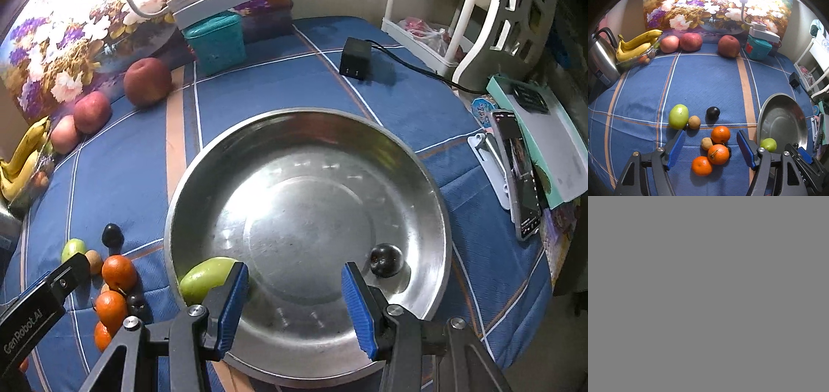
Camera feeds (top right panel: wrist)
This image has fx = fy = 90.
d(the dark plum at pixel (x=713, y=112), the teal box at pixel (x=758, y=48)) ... 27 cm
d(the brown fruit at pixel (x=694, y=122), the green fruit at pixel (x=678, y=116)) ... 3 cm
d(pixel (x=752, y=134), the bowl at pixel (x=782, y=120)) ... 12 cm
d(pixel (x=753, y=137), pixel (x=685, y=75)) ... 23 cm
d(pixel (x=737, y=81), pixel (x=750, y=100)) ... 6 cm
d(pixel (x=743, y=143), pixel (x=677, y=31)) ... 39 cm
